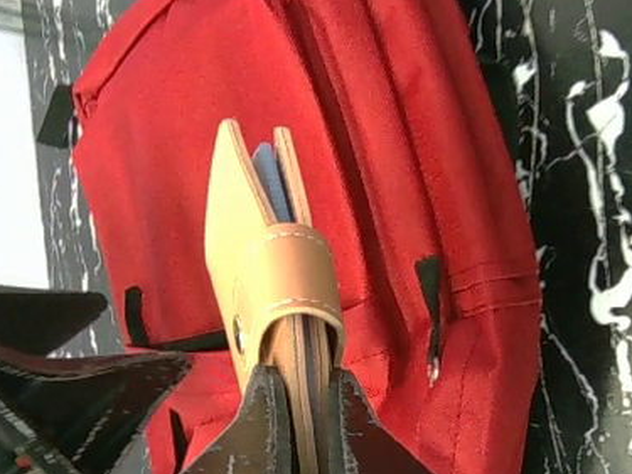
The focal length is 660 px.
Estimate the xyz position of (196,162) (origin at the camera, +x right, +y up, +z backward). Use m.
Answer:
(-0.064, 0.039, -0.357)

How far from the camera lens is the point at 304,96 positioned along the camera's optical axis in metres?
0.297

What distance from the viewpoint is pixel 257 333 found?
0.441ft

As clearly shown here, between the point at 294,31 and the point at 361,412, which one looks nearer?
the point at 361,412

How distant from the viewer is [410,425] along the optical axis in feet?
0.929

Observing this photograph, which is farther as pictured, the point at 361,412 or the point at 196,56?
the point at 196,56

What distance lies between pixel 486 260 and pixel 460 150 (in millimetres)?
46

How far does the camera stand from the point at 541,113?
0.981ft

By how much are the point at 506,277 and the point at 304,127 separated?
4.37 inches

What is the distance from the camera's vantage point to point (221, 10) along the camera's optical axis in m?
0.334

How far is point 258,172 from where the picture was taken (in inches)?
6.30

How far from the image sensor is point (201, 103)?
35.1cm

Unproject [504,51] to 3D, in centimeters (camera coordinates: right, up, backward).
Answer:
(8.8, 8.6, -31.5)

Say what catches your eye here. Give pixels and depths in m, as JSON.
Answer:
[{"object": "bag", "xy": [432, 176], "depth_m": 0.282}, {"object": "case", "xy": [255, 250], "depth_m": 0.143}]

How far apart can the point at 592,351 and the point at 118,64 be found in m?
0.323

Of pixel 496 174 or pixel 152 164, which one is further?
pixel 152 164

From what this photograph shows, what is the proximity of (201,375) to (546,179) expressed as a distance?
0.683 feet

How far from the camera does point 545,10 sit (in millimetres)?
300
